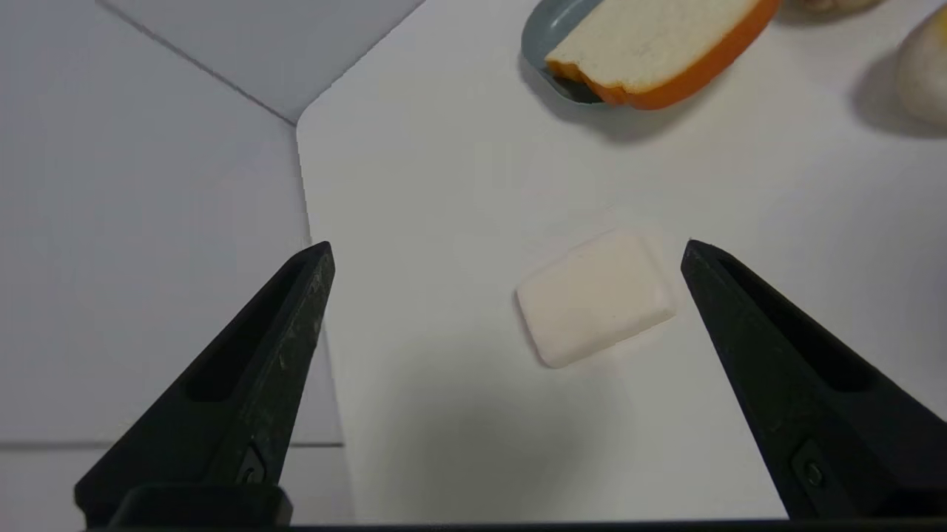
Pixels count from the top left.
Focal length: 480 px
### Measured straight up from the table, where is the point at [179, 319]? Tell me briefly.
Relative to the table, the height of the point at [179, 319] is 13.0 cm.

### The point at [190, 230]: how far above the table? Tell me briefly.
The point at [190, 230] is 12.3 cm above the table.

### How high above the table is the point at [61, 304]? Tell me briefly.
The point at [61, 304] is 19.8 cm above the table.

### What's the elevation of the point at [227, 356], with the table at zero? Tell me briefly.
Relative to the table, the height of the point at [227, 356] is 24.4 cm.

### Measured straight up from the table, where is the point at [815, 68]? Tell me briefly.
Relative to the table, the height of the point at [815, 68] is 0.0 cm.

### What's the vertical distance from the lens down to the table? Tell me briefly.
The lens's height over the table is 29.1 cm.

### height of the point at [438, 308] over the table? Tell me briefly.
Measured up from the table, the point at [438, 308] is at 0.0 cm.

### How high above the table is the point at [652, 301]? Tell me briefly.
The point at [652, 301] is 2.4 cm above the table.

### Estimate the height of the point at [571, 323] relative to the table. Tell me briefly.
Measured up from the table, the point at [571, 323] is at 2.5 cm.

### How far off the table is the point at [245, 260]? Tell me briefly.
Relative to the table, the height of the point at [245, 260] is 7.6 cm.

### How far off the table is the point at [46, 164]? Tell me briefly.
Measured up from the table, the point at [46, 164] is at 21.8 cm.

